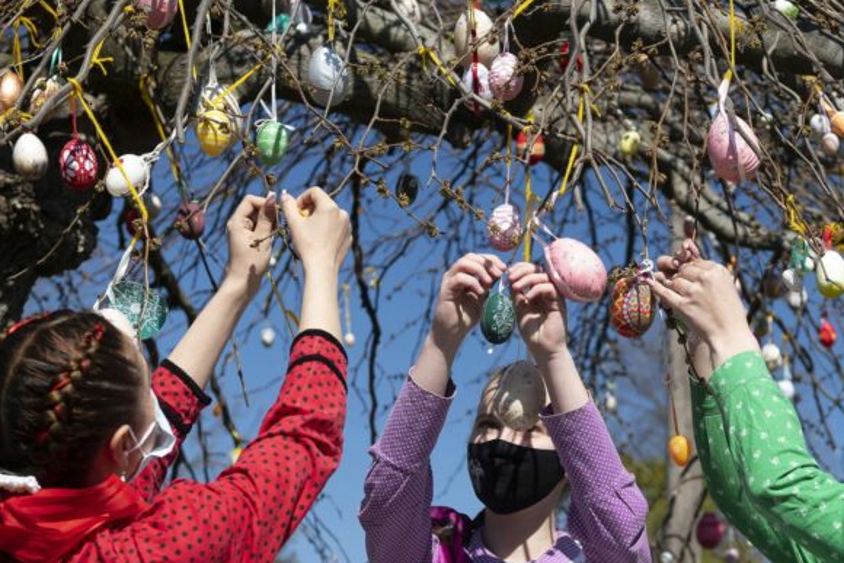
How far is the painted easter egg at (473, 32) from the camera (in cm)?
234.1
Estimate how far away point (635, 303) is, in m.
2.000
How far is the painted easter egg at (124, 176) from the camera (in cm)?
214.1
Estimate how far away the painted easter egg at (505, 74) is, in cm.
226.4
